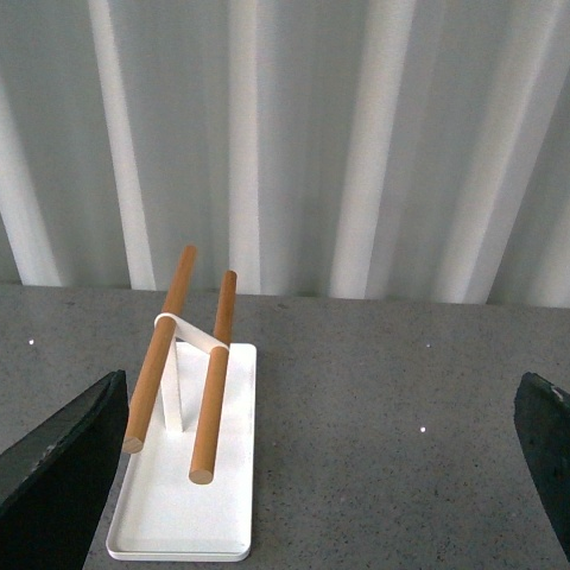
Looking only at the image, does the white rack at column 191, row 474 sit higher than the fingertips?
No.

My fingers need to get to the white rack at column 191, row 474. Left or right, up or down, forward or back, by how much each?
I can touch the white rack at column 191, row 474 with my fingertips by moving 59 millimetres to the left, 171 millimetres down and 117 millimetres forward.

